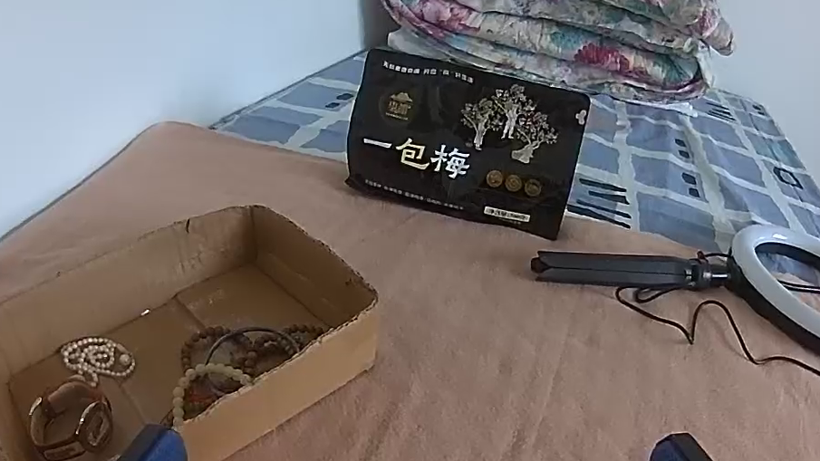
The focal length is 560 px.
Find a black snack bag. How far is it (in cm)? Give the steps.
Pixel: (450, 138)
Opposite edges: (353, 114), (574, 168)
Apparent size = √((574 - 353)² + (168 - 114)²) = 228 px
Actual size ≈ 23.3 cm
Distance = focal length × actual size / apparent size = 560 × 23.3 / 228 = 57.2 cm
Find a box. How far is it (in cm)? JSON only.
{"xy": [238, 264], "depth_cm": 46.7}
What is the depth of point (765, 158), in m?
0.95
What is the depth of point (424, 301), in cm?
46.7
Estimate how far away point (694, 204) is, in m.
0.72
